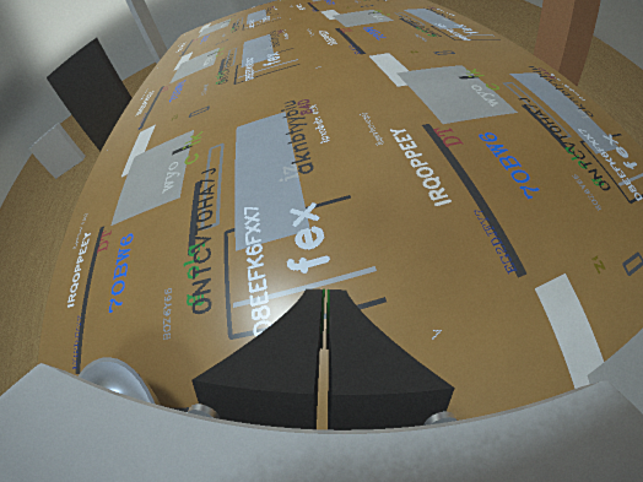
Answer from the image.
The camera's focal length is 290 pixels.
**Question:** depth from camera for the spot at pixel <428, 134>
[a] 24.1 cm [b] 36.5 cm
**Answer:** a

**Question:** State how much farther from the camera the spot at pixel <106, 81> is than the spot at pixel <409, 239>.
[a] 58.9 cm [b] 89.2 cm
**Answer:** b

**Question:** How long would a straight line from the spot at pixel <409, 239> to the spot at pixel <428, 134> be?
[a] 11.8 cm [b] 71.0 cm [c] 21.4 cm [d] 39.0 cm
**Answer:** a

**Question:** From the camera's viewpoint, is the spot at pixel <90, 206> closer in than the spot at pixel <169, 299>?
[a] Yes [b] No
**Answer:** b

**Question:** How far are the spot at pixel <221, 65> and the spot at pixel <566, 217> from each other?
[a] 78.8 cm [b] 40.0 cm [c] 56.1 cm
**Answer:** c

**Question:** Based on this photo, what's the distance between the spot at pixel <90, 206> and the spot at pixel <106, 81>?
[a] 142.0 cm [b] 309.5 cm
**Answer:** a

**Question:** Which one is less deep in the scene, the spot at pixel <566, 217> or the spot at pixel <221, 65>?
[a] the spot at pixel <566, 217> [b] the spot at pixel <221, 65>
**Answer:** a

